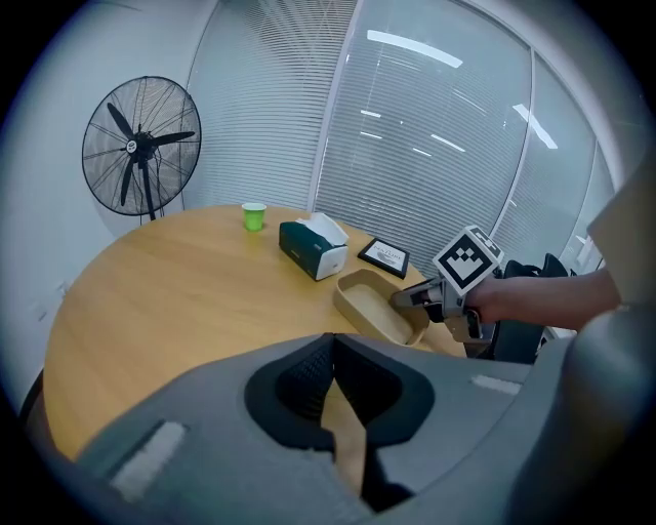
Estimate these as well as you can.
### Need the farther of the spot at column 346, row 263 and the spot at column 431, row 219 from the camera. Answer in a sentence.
The spot at column 431, row 219 is the more distant one.

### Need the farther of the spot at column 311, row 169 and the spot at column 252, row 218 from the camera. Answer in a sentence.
The spot at column 311, row 169 is the more distant one.

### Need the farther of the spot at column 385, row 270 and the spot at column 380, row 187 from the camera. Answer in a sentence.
The spot at column 380, row 187 is the more distant one.

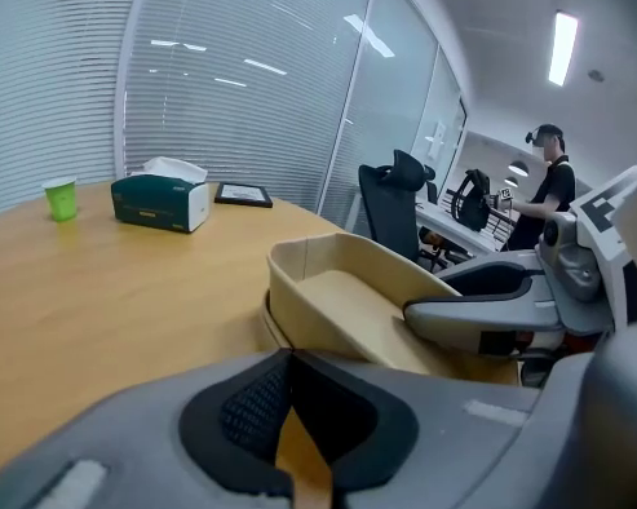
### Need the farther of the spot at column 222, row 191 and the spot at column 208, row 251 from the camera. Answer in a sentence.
The spot at column 222, row 191 is the more distant one.

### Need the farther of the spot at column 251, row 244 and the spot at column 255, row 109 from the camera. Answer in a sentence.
The spot at column 255, row 109 is the more distant one.

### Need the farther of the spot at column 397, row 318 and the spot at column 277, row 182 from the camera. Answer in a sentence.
The spot at column 277, row 182 is the more distant one.

